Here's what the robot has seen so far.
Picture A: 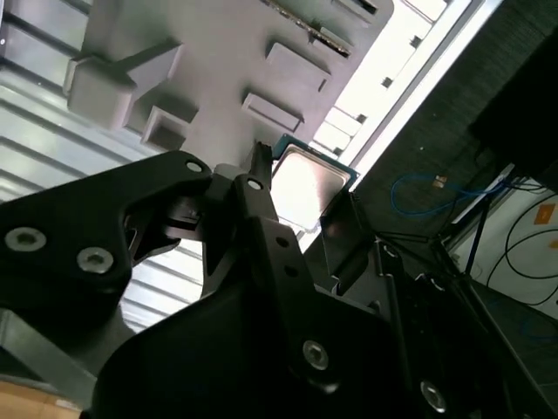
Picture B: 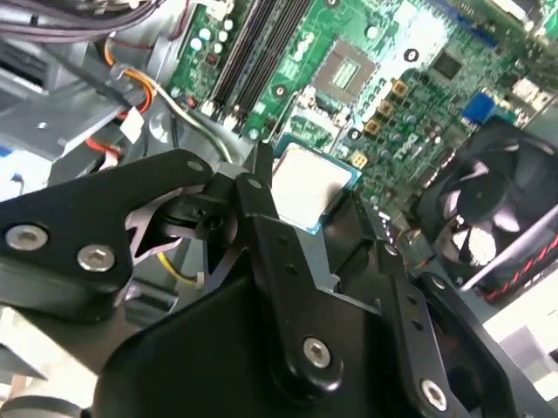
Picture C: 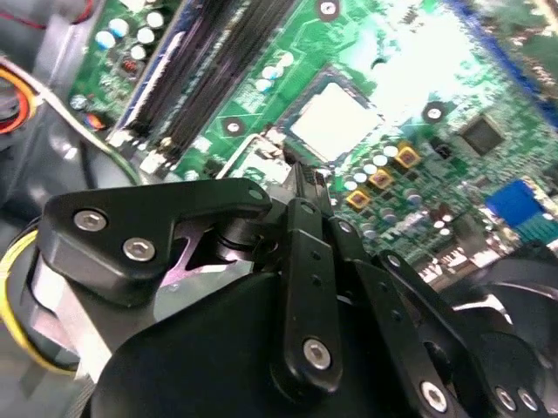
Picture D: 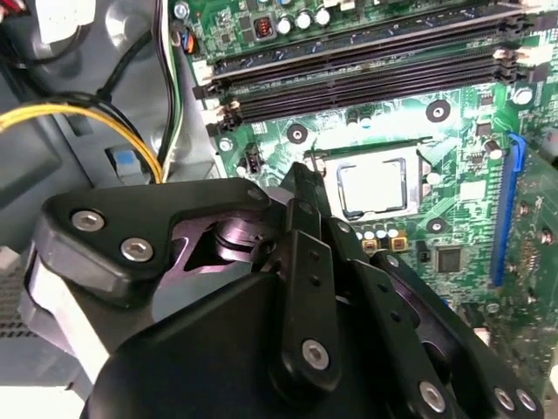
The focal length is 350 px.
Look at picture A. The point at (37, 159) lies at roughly 356 mm from the camera.
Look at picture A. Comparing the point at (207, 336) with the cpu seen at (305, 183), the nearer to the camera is the point at (207, 336).
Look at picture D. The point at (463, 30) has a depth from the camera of 152 mm.
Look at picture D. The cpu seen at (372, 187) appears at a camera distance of 203 mm.
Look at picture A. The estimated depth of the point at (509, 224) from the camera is 1260 mm.
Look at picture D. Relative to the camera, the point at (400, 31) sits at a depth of 139 mm.
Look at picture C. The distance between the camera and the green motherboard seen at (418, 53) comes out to 161 mm.
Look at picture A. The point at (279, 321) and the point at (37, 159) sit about 391 mm from each other.
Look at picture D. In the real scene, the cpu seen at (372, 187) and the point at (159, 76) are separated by 141 mm, point to point.
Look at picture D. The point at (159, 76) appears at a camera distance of 201 mm.
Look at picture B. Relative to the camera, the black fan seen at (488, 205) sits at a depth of 213 mm.
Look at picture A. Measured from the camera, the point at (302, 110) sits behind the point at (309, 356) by 260 mm.
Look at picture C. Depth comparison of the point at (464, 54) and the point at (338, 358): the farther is the point at (464, 54).
